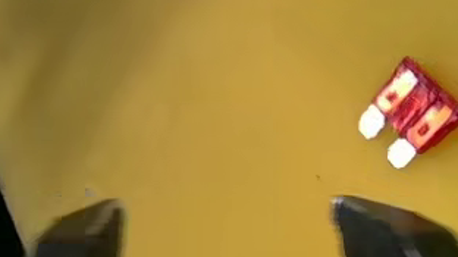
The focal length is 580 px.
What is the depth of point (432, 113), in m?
0.118
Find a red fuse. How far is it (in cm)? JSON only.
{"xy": [411, 103], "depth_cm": 12.1}
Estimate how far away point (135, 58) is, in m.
0.198
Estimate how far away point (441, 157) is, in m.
0.123
